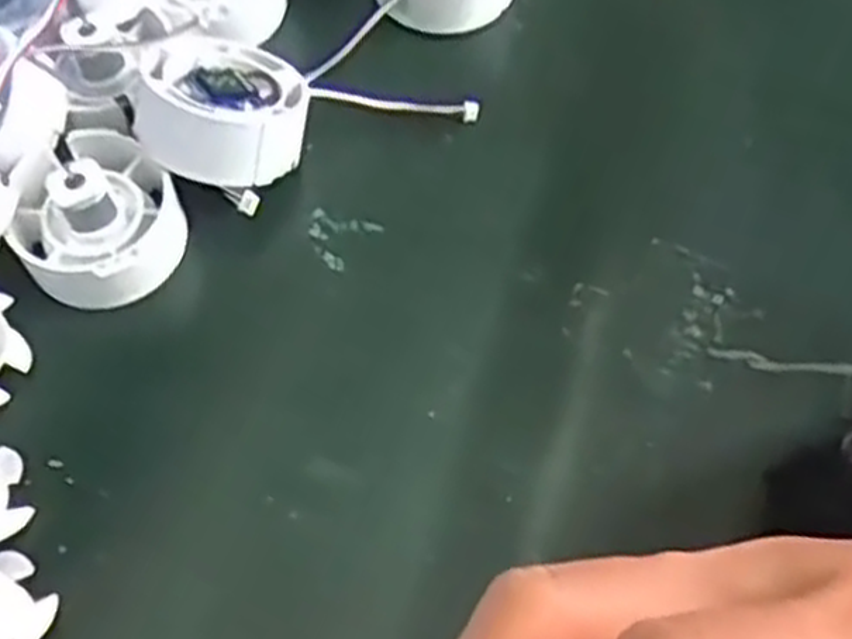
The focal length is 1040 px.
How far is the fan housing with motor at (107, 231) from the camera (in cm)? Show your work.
Opposite edges: (43, 162), (164, 284)
Real size ~ 5.6 cm
Size in pixels = sqrt((164 - 43)**2 + (284 - 162)**2) = 172 px
Depth = focal length * real size / size in pixels = 1040 * 5.6 / 172 = 33.9 cm
